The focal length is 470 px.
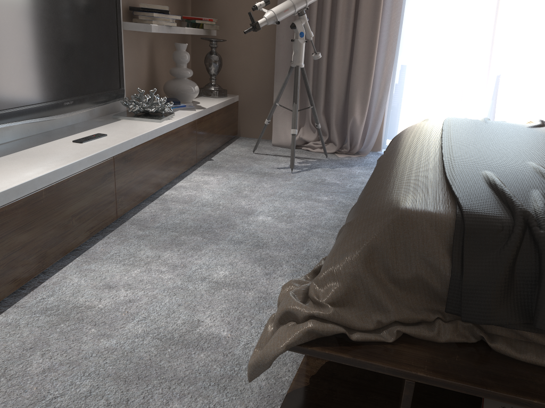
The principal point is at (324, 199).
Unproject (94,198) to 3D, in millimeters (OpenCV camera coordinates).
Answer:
(-1018, -2, 2076)

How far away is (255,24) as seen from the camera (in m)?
3.20

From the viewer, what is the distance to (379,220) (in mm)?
1202

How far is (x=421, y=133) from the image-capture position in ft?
7.12

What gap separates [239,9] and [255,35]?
0.84 ft

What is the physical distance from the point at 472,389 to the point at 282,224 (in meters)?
1.58

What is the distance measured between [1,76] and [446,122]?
6.35ft

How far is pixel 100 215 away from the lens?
7.03ft

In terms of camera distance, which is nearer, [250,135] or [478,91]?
[478,91]

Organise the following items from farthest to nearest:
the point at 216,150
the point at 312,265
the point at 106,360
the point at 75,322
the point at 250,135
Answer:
the point at 250,135, the point at 216,150, the point at 312,265, the point at 75,322, the point at 106,360

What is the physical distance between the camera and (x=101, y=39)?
2.47 metres

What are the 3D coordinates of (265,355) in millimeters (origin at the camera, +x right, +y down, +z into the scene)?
(-138, 368, 1105)

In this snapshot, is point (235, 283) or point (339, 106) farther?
point (339, 106)

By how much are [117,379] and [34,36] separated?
4.95ft

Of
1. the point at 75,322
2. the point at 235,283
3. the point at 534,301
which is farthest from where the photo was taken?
the point at 235,283

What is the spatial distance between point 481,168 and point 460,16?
2.91 meters

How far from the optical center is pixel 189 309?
65.2 inches

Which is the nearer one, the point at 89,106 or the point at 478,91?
the point at 89,106

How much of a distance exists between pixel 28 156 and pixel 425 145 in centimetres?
161

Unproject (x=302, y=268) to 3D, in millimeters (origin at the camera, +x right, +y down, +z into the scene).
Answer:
(-94, 299, 2037)

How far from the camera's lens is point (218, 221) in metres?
2.45

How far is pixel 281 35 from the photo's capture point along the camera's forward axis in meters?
4.03

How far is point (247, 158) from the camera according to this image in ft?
12.2
